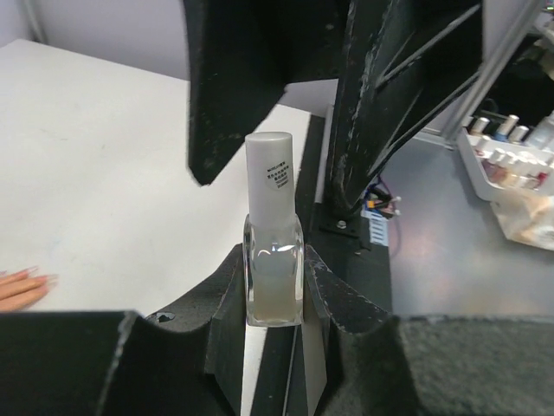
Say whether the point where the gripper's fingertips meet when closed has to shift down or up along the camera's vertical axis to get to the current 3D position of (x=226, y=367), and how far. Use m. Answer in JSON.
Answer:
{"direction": "down", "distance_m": 0.019}

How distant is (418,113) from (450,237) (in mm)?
541

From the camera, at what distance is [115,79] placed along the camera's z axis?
73.3 centimetres

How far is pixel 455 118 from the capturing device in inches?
30.85

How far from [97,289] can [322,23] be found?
0.406m

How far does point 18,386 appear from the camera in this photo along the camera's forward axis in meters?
0.030

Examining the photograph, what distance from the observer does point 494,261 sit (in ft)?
1.904

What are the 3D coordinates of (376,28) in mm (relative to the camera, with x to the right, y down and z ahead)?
(28, -52, 95)

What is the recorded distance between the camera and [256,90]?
0.160 m

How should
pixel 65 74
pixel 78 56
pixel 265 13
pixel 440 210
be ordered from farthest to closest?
pixel 78 56 → pixel 65 74 → pixel 440 210 → pixel 265 13

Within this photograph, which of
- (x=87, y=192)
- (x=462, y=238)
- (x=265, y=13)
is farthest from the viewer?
(x=462, y=238)

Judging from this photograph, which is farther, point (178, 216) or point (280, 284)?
point (178, 216)

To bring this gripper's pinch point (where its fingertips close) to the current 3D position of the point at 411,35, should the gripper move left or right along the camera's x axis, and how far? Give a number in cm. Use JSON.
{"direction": "right", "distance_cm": 4.8}

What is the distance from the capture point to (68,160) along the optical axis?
21.80 inches

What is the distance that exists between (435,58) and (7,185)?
595 millimetres

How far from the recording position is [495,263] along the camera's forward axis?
0.576 metres

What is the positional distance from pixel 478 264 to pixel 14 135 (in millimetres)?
814

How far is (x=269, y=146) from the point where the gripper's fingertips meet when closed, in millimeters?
57

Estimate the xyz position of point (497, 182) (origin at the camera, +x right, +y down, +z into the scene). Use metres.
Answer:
(0.459, -0.065, 0.707)

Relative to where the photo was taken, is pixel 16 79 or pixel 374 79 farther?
pixel 16 79

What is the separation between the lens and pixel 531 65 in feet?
5.411

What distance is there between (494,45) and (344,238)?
0.511 meters

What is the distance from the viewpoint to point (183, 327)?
66 mm

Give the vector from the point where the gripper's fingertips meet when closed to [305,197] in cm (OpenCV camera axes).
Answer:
(4.9, -4.5, 44.8)

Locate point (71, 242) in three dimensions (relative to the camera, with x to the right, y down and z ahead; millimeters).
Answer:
(-282, 39, 457)

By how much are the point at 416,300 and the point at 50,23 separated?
3.223ft

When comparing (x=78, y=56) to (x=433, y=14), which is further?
(x=78, y=56)
